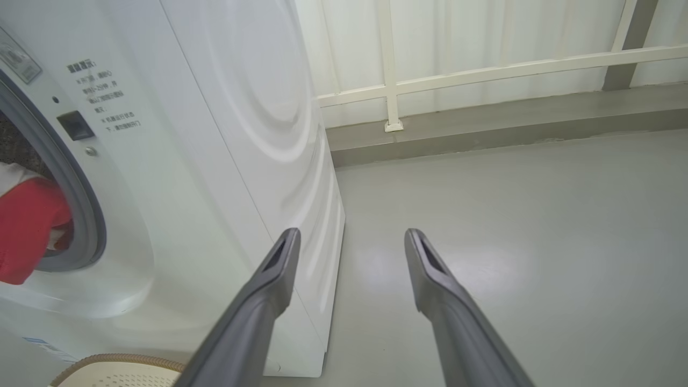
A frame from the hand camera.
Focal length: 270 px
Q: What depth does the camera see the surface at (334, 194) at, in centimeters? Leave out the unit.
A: 63.2
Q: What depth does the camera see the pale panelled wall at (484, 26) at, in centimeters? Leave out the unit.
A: 86.6
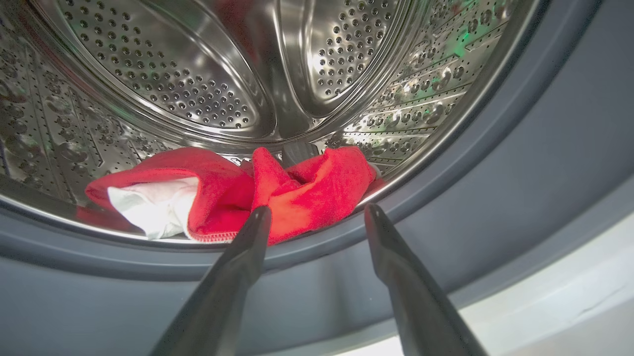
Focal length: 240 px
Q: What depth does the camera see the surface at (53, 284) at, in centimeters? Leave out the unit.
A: 12.3
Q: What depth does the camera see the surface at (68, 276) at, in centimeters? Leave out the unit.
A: 12.9
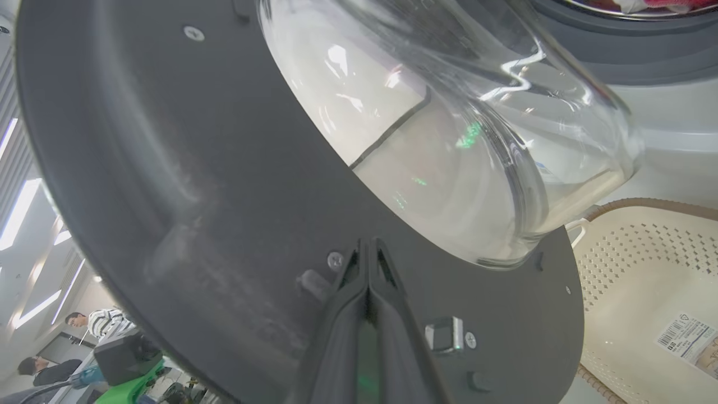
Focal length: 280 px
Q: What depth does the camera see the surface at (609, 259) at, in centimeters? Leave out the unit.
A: 39.6
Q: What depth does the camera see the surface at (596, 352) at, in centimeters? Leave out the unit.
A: 40.3
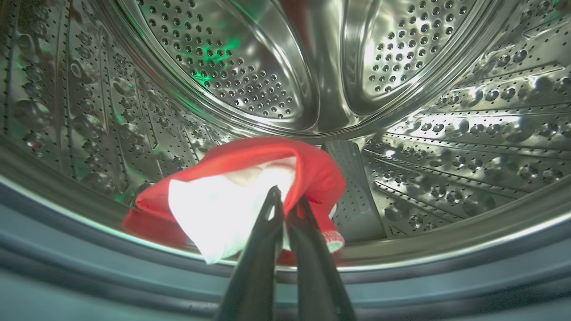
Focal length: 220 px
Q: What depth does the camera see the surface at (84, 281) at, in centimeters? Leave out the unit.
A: 10.2
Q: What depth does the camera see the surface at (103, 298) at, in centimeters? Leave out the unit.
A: 10.5
